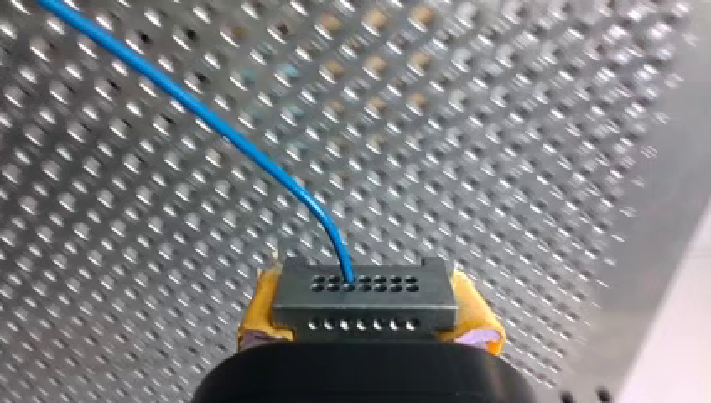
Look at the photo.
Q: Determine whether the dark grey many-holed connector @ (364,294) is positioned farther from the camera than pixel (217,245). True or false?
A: False
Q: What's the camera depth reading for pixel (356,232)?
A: 0.289 m
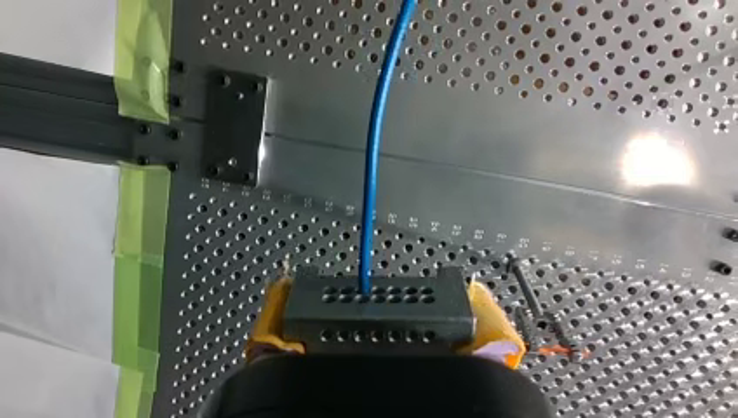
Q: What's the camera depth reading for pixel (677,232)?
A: 0.448 m
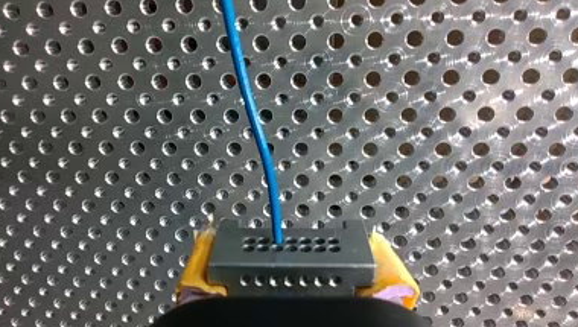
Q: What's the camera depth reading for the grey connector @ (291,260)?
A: 0.111 m
